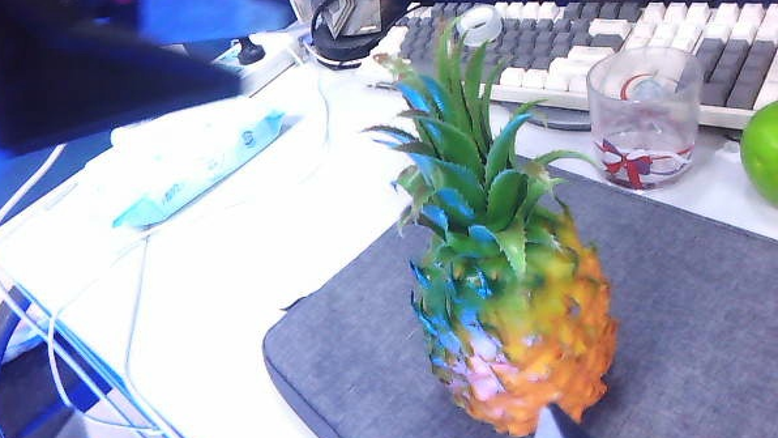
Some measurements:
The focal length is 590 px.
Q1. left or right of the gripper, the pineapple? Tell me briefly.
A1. The answer is right.

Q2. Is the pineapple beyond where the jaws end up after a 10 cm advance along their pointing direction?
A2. Yes.

